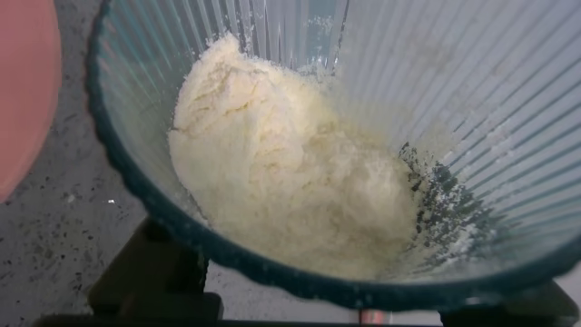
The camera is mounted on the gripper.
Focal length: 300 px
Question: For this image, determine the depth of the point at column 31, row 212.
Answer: Around 141 mm.

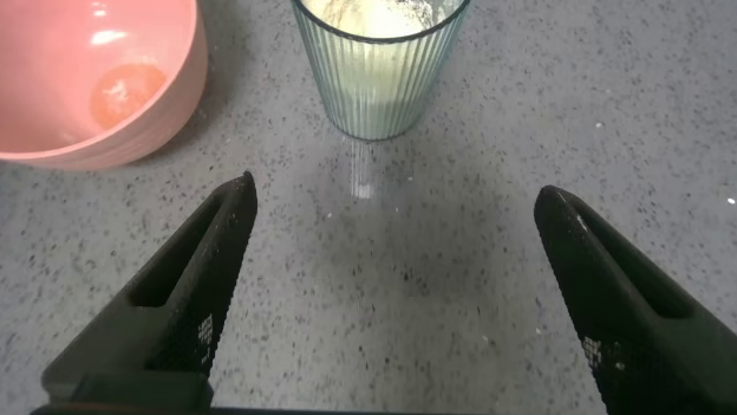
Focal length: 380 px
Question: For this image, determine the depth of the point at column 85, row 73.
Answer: Around 252 mm.

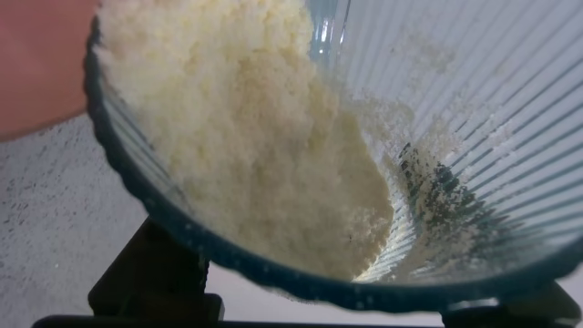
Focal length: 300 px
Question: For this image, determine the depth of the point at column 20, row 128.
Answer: Around 144 mm.

